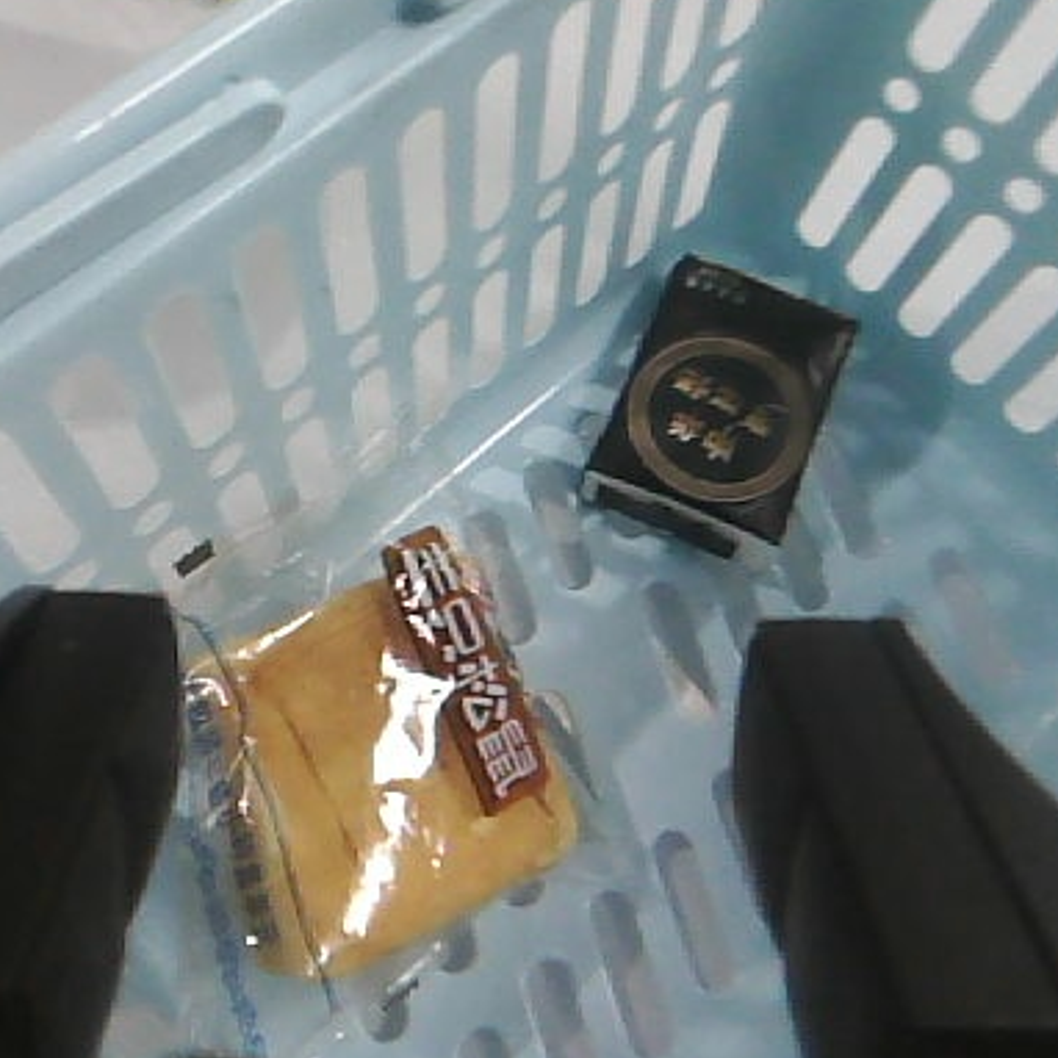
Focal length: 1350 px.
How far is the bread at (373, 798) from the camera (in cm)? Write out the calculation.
True size ~ 7.0 cm
Opposite edges: (285, 634), (442, 927)
Size in the image = sqrt((442 - 285)**2 + (927 - 634)**2) = 332 px
Depth = focal length * true size / size in the image = 1350 * 7.0 / 332 = 28.5 cm
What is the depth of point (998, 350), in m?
0.361
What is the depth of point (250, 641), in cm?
28.9
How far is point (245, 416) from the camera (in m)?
0.280
